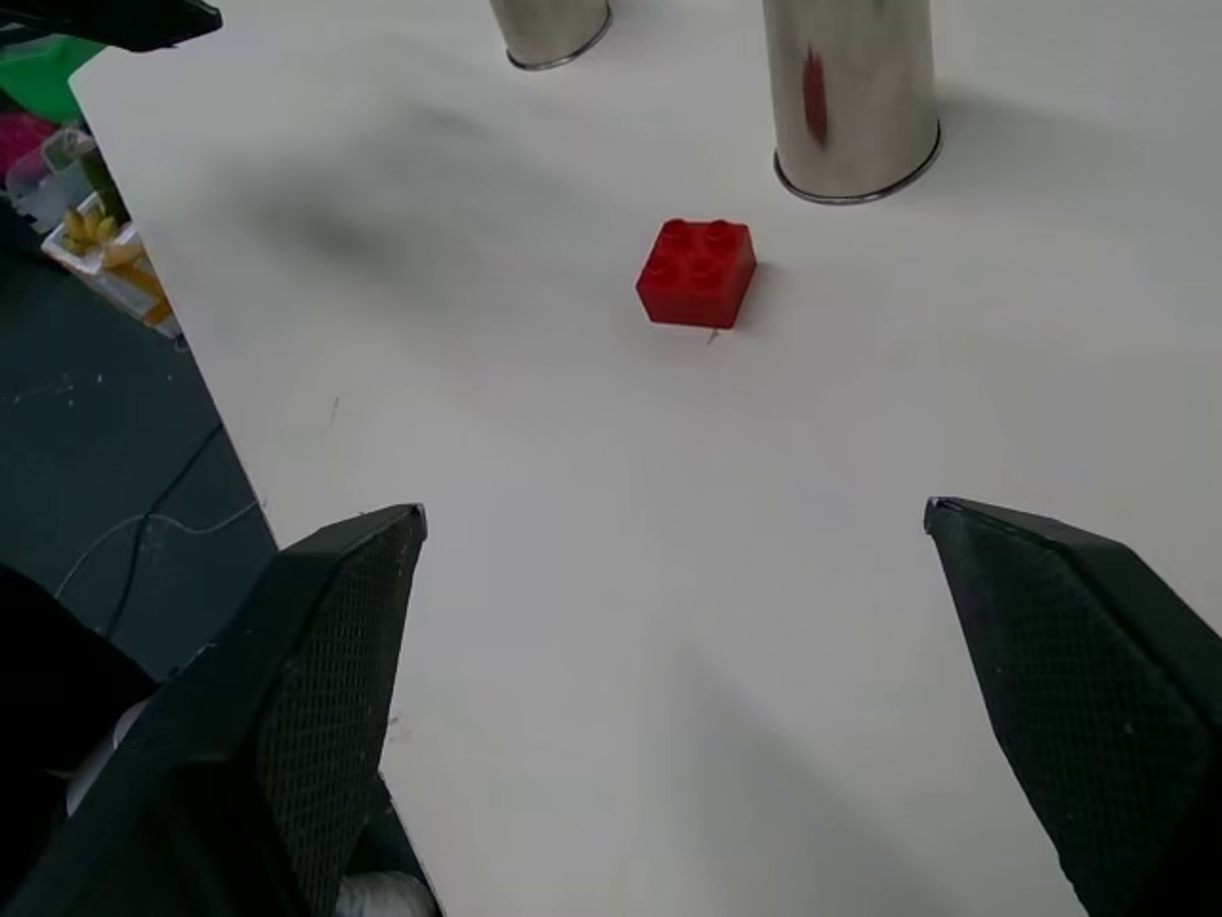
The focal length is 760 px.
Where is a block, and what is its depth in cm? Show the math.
Pixel: (697, 272)
Edge pixels: (644, 266), (750, 277)
Size in pixels = √((750 - 644)² + (277 - 266)²) = 107 px
Real size ≈ 3.7 cm
Distance = focal length × real size / size in pixels = 760 × 3.7 / 107 = 26.3 cm
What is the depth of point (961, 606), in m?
0.096
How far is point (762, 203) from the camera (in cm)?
28.3
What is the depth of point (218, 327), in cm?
35.7
